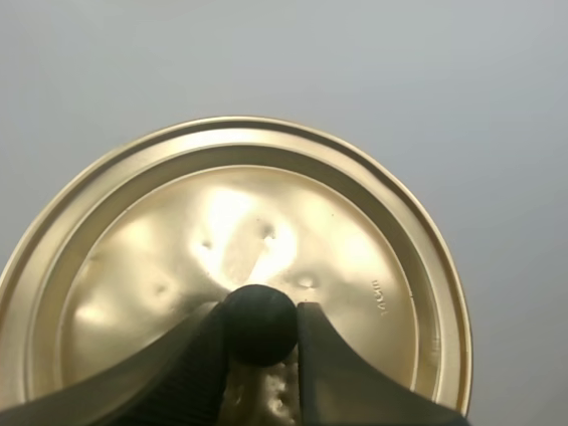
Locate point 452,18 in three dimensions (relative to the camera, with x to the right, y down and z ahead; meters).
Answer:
(0.163, -0.188, 0.370)

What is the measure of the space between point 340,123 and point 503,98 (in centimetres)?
16.4

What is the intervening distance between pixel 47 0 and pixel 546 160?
484mm

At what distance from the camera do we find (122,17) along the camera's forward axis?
0.361m

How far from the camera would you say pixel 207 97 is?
0.361 meters

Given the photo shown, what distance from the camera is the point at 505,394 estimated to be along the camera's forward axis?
38.3cm

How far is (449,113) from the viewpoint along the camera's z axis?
36.9 cm

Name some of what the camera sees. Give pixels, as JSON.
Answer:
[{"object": "lid", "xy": [275, 208]}]

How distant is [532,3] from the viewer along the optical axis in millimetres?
372

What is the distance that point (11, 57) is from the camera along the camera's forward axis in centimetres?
35.6

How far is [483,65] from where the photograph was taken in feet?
1.215

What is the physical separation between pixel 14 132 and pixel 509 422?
55.4 centimetres

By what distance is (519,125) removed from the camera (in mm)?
371

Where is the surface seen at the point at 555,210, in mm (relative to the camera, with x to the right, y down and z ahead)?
(268, -3, 369)

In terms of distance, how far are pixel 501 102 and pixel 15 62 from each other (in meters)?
0.447
